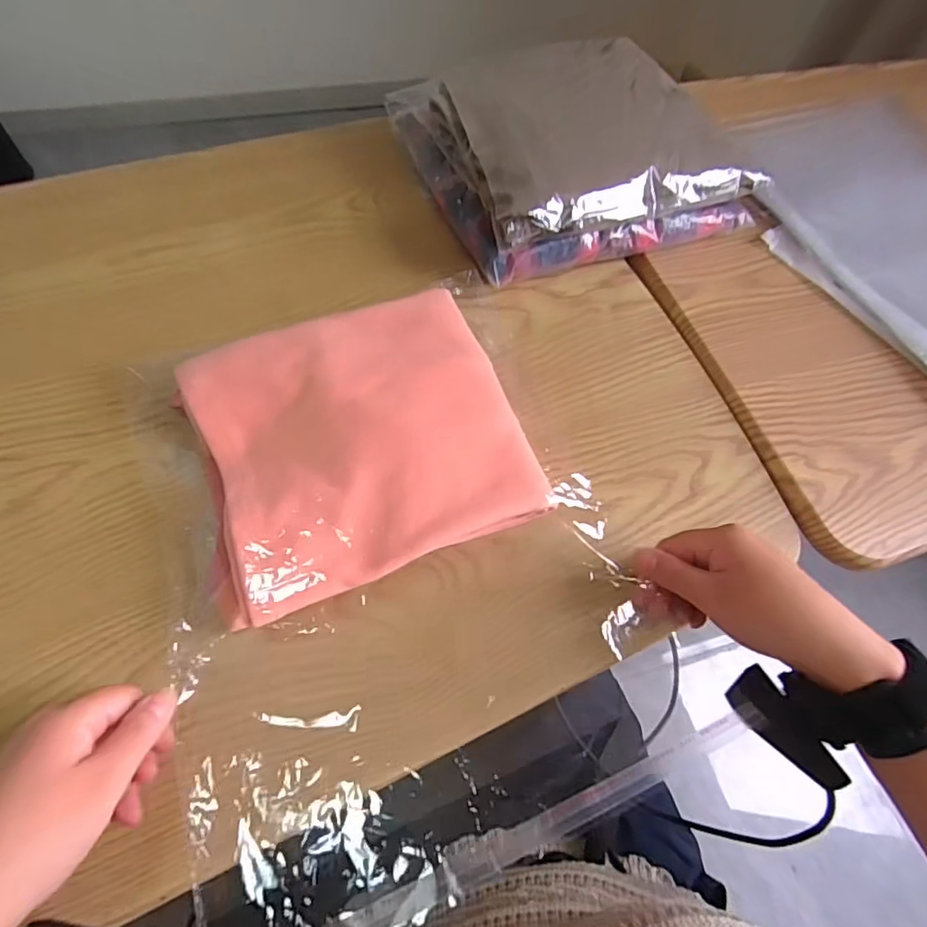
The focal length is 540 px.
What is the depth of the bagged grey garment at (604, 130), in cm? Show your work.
Edges: (502, 235), (766, 178)
Real size ≈ 25.0 cm
Apparent size = √((766 − 502)² + (235 − 178)²) = 270 px
Depth = focal length × real size / apparent size = 540 × 25.0 / 270 = 50.0 cm
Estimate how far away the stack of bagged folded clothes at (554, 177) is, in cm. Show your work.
Edges: (387, 98), (767, 180)
Real size ≈ 37.3 cm
Apparent size = √((767 − 387)² + (180 − 98)²) = 389 px
Depth = focal length × real size / apparent size = 540 × 37.3 / 389 = 51.8 cm
